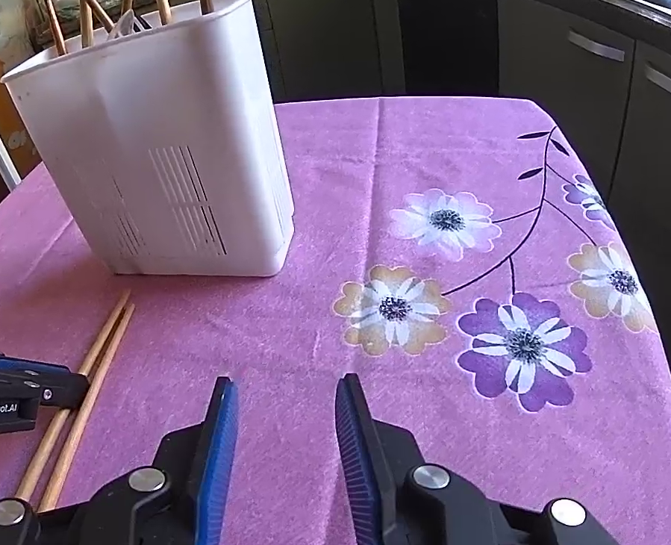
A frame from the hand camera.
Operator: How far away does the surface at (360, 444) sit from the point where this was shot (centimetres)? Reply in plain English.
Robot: It's roughly 9.3 cm from the lens.
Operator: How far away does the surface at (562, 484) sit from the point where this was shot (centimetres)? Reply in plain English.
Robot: It's roughly 16.2 cm from the lens.
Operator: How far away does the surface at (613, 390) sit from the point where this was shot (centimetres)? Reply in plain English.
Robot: It's roughly 18.9 cm from the lens.
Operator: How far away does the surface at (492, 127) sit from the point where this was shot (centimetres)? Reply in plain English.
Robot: It's roughly 38.7 cm from the lens.
